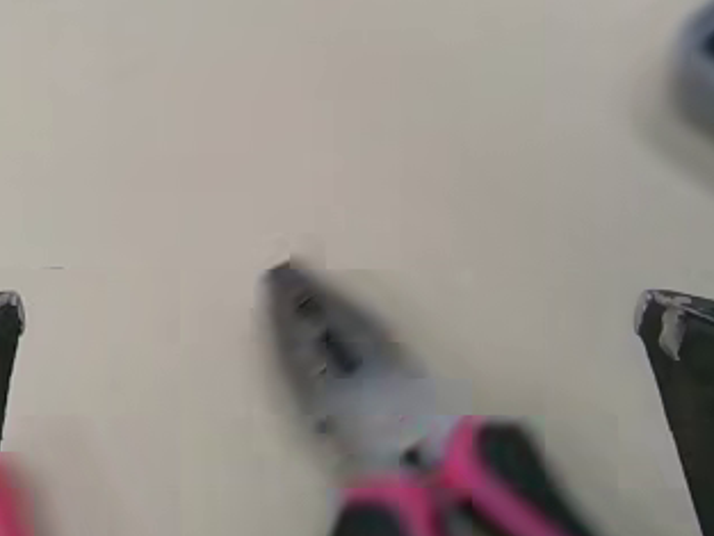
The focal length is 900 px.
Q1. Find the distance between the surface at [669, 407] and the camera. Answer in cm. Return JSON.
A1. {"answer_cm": 10.1}

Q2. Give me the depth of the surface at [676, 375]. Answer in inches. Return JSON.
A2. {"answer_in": 3.9}

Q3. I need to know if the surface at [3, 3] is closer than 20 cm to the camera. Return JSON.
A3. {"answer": false}

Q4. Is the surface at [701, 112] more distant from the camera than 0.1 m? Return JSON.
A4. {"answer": true}

